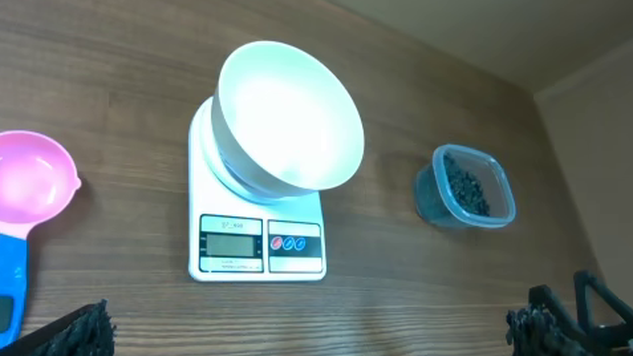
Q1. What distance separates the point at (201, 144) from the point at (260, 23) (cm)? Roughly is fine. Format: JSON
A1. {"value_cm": 25}

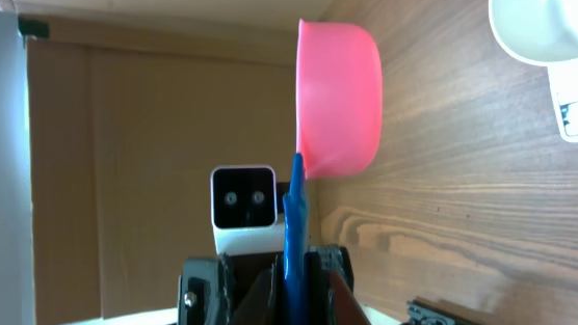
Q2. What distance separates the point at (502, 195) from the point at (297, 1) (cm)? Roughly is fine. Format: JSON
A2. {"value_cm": 70}

